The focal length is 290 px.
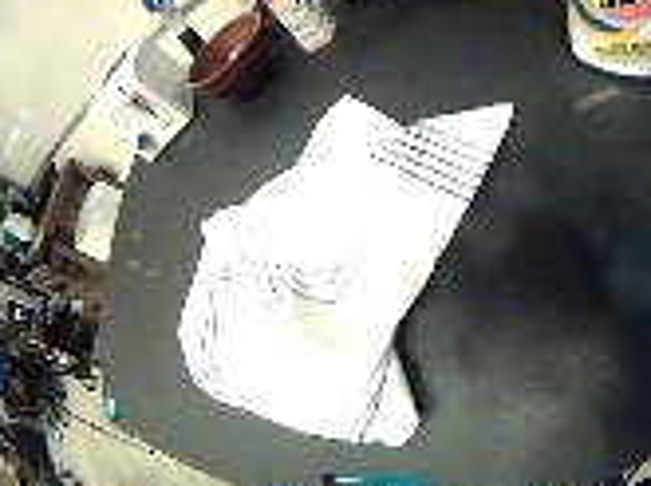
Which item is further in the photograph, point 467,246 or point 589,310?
point 467,246

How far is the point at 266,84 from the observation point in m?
0.476

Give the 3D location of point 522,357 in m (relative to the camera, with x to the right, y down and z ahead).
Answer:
(0.142, 0.100, 0.203)

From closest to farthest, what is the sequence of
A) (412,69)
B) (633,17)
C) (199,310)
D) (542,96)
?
(633,17), (542,96), (412,69), (199,310)

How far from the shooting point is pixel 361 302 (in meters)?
0.252

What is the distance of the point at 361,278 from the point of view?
0.256 metres

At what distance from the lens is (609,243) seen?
175 mm

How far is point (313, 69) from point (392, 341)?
399 mm

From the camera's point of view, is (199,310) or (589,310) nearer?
(589,310)

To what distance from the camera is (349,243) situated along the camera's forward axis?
27.2 centimetres

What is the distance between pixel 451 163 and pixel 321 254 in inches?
5.64

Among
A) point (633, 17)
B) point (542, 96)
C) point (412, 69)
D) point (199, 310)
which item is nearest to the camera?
point (633, 17)

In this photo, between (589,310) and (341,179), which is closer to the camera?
(589,310)

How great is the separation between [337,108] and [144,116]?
45.6 cm

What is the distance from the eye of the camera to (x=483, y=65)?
25.8 cm

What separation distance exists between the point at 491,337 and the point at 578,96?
0.237 metres

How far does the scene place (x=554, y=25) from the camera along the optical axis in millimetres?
210

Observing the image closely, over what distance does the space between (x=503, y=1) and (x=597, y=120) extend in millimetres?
222

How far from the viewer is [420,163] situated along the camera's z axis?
26.0 cm

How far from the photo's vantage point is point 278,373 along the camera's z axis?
11.08 inches

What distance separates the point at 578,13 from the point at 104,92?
2.534 feet

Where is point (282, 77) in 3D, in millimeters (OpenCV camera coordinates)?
(-84, -278, 457)

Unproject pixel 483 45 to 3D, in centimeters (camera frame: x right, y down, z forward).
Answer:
(18.8, -22.2, 26.1)
